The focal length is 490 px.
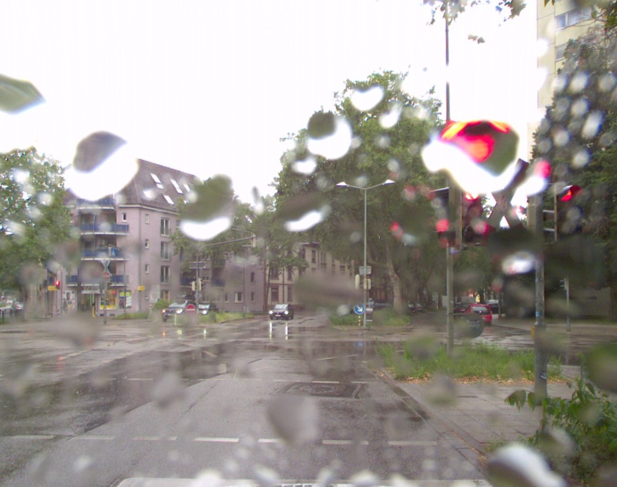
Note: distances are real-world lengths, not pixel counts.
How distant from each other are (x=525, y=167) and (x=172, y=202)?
54.9 m

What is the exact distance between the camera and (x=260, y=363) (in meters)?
11.0

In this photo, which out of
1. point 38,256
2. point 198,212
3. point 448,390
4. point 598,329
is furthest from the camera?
point 198,212

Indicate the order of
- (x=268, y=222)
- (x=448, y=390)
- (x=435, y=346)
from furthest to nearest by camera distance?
(x=268, y=222) > (x=435, y=346) > (x=448, y=390)

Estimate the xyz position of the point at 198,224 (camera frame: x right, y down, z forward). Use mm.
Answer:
(-12012, -1874, 52946)

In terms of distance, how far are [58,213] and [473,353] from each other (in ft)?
113

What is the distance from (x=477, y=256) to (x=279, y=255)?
187 ft

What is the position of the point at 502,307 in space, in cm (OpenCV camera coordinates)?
(1795, 607, 4642)

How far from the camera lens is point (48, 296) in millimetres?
62302

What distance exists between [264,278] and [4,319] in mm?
40483

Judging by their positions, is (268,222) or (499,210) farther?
(268,222)

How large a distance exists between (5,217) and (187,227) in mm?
17754

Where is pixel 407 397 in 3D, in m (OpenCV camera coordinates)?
(1.51, 2.37, 7.47)

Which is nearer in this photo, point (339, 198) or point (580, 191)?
point (580, 191)

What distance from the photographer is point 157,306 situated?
47974 mm

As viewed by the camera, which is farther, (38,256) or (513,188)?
(38,256)

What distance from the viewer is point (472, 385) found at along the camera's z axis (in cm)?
841

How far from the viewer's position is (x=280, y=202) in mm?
35353

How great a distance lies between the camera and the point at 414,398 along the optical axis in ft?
24.3

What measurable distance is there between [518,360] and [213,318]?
27.4 metres

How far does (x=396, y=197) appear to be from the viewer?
118ft

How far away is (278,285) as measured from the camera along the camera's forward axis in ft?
248

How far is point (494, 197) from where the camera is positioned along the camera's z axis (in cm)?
728
